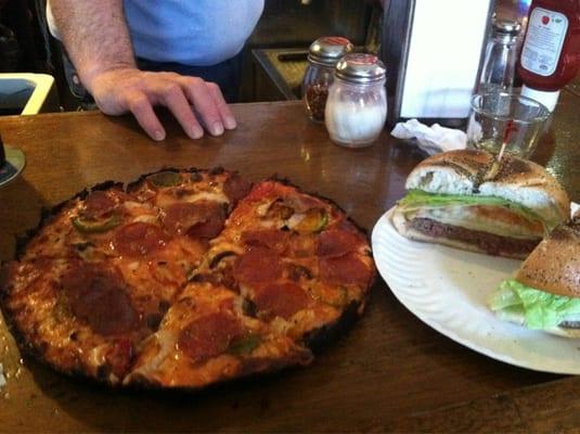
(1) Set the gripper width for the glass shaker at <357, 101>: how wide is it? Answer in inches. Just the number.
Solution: 2.4
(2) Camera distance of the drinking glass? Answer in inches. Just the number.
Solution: 37.8
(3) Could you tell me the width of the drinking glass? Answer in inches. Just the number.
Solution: 3.1
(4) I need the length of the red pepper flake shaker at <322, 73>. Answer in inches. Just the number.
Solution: 3.7
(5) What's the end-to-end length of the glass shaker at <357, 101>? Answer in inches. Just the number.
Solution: 3.8
